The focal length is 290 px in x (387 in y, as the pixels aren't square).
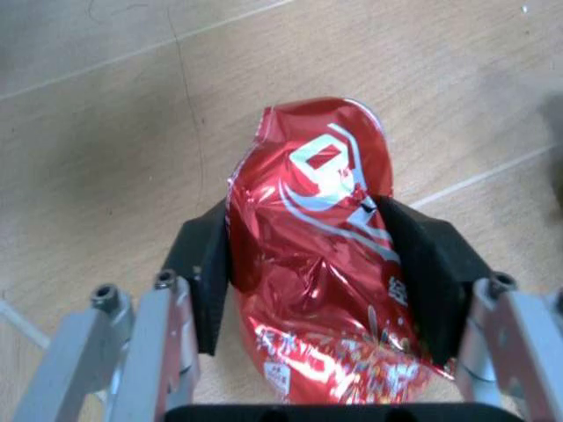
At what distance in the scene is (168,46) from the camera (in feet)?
0.649

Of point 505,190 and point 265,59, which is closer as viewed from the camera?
point 505,190

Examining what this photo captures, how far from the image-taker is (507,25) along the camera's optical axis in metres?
0.192

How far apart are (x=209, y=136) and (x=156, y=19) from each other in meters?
0.089

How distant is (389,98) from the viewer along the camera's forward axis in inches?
7.05

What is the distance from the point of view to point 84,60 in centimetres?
19.8

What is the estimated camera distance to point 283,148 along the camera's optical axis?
124 millimetres

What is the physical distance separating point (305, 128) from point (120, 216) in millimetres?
114

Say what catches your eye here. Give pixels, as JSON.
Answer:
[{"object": "crushed red can", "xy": [321, 254]}]

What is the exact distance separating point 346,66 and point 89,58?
0.587 ft

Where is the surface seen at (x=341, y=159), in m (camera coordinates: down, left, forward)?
(-0.018, -0.028, 0.126)

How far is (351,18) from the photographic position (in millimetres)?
198

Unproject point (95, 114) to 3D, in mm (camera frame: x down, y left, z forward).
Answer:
(-48, 121, 184)

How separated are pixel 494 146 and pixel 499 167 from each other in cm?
1.1

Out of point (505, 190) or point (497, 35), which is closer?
point (505, 190)

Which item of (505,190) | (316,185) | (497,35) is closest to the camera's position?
(316,185)

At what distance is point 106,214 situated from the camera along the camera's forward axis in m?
0.164

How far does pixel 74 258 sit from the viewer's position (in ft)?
0.519
